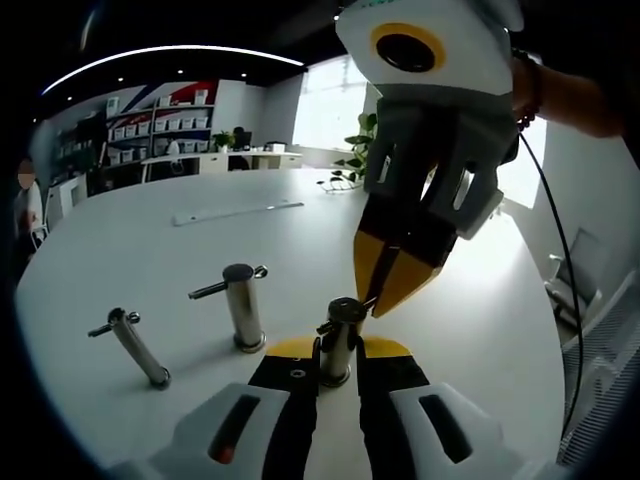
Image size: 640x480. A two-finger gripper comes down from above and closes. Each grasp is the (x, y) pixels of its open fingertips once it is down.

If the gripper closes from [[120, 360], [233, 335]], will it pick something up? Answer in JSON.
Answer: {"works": false, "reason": "slips"}

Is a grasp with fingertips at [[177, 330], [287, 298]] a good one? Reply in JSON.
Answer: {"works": true}

